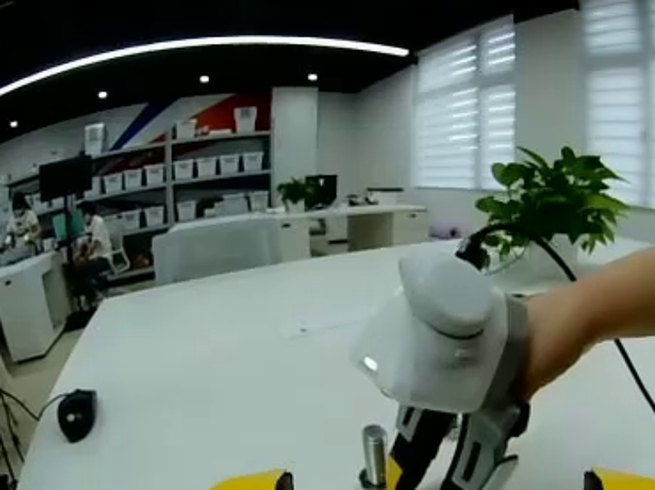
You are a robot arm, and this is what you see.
- Which one is closer to the lens, the spot at pixel (x=436, y=359) or the spot at pixel (x=563, y=193), in this image?
- The spot at pixel (x=436, y=359)
- What's the spatial distance between the spot at pixel (x=652, y=184) and the spot at pixel (x=629, y=467)?
- 2.408 meters
- From the spot at pixel (x=615, y=23), how far is the spot at pixel (x=436, y=359)?
- 3.078 meters
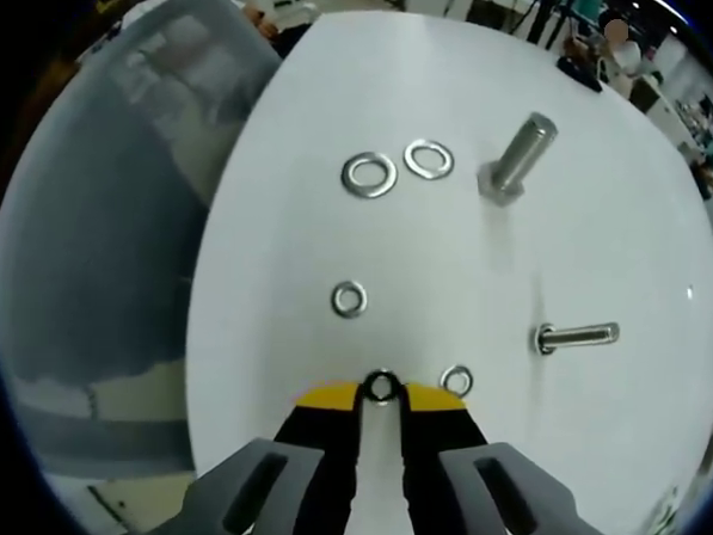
- What's the spatial distance between the spot at pixel (x=467, y=344) and the spot at pixel (x=563, y=409)?
- 0.091 meters
- From the spot at pixel (x=366, y=259), how far is the spot at pixel (x=331, y=380)?
- 0.067 meters
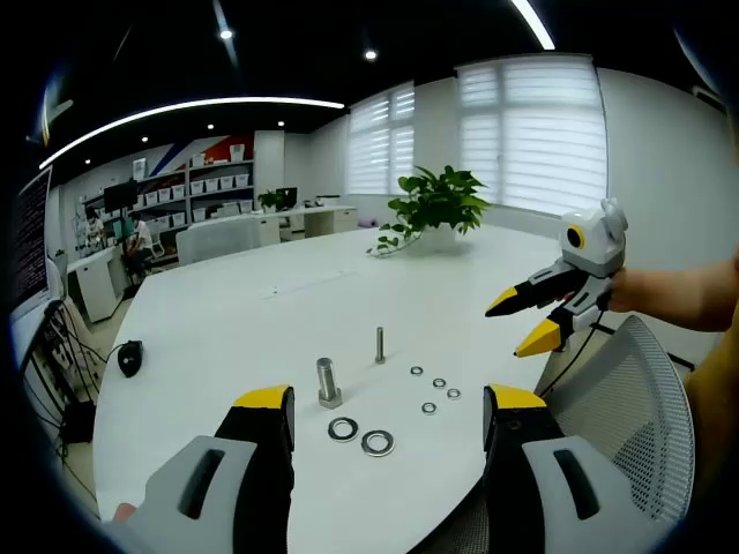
- What's the spatial distance between the spot at pixel (x=335, y=104) and the spot at pixel (x=418, y=151)?
- 2.239 meters
- From the spot at pixel (x=360, y=480), how far is the spot at pixel (x=198, y=245)?
- 1.157 meters
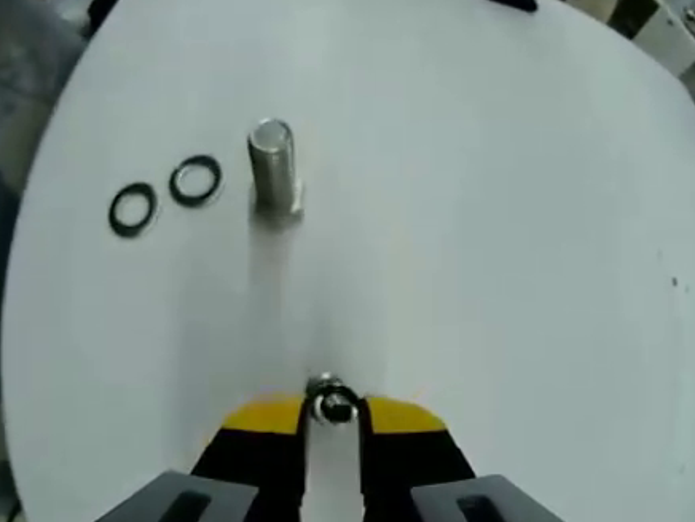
- What's the spatial distance between the spot at pixel (x=265, y=281) and the spot at pixel (x=507, y=257)?
- 0.148 meters
- From the spot at pixel (x=585, y=152), how far is the spot at pixel (x=198, y=423)?
- 0.361 meters
